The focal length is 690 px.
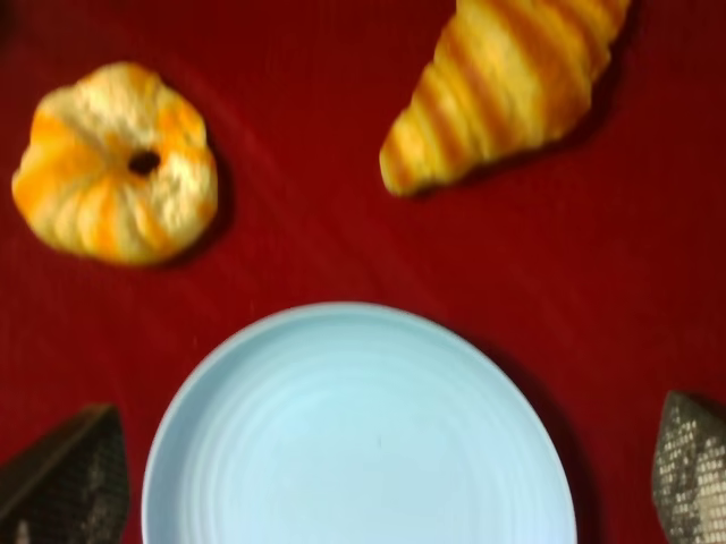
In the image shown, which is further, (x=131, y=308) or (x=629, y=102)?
(x=131, y=308)

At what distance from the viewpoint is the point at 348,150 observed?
388mm

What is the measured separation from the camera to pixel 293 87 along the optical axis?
15.47 inches

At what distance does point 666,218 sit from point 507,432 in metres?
0.139

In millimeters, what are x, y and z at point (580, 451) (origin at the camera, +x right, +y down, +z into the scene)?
(113, 94, 368)

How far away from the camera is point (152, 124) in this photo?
392 millimetres

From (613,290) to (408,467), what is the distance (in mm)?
145

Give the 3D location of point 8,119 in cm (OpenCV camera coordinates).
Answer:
(-21.3, -9.2, 41.7)

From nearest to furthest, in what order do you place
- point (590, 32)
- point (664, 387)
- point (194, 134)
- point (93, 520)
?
point (93, 520), point (590, 32), point (664, 387), point (194, 134)

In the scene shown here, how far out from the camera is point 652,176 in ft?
1.199

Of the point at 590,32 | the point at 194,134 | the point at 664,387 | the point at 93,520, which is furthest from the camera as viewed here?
the point at 194,134

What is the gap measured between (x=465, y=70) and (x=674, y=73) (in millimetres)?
117

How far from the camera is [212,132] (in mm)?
399

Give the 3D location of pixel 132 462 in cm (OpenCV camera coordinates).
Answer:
(-13.5, 11.0, 40.4)

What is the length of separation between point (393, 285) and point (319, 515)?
13.4 cm

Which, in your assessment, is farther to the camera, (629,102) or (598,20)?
(629,102)

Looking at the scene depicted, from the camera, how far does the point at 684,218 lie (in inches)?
14.28

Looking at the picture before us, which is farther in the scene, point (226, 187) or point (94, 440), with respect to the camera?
point (226, 187)

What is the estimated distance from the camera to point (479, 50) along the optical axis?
0.332 meters

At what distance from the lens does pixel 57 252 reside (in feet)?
1.354

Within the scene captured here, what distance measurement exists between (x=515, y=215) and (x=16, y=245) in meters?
0.293

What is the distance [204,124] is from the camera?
0.398m

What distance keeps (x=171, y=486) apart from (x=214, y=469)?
24 millimetres
